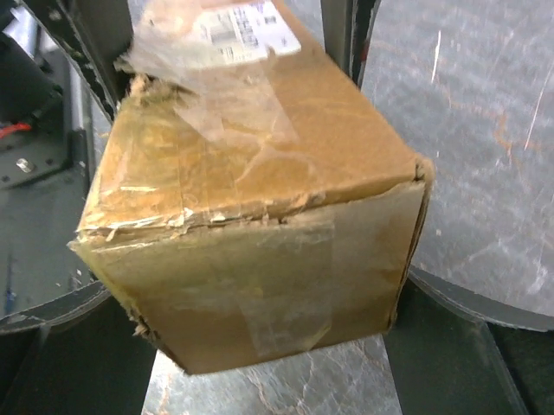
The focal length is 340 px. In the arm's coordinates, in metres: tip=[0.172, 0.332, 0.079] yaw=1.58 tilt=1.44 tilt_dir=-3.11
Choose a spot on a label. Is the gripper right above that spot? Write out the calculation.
Label: at (243, 30)
Where the gripper would land: (271, 255)
Offset right in the image ≈ -0.002 m
Offset up in the image ≈ 0.077 m
Image right, in the arm's axes = (cos(yaw), sin(yaw)) = (cos(1.58), sin(1.58)) = (-0.009, 1.000)
Image up, in the arm's axes = (-sin(yaw), cos(yaw)) = (-1.000, -0.009)
Move = offset right × image right + offset up × image up = -0.002 × (-0.009, 1.000) + 0.077 × (-1.000, -0.009) = (-0.077, -0.003) m
Goal = tip + move = (0.172, 0.332) + (-0.077, -0.003) = (0.095, 0.329) m
Length of the move = √((-0.077)² + (-0.003)²) = 0.077 m
Lined up (within 0.02 m)? 0.077 ≥ 0.02, so no
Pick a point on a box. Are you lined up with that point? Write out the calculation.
Box: at (251, 225)
Where the gripper would land: (271, 255)
Offset right in the image ≈ 0.009 m (measured in the arm's xy plane; from this camera angle, the point appears left of the landing spot)
Offset up in the image ≈ -0.031 m (measured in the arm's xy plane; from this camera angle, the point appears above the landing spot)
Image right, in the arm's axes = (cos(yaw), sin(yaw)) = (cos(1.58), sin(1.58)) = (-0.009, 1.000)
Image up, in the arm's axes = (-sin(yaw), cos(yaw)) = (-1.000, -0.009)
Move = offset right × image right + offset up × image up = 0.009 × (-0.009, 1.000) + (-0.031) × (-1.000, -0.009) = (0.031, 0.009) m
Goal = tip + move = (0.172, 0.332) + (0.031, 0.009) = (0.203, 0.341) m
Length of the move = √(0.031² + 0.009²) = 0.032 m
Lined up (within 0.02 m)? 0.032 ≥ 0.02, so no
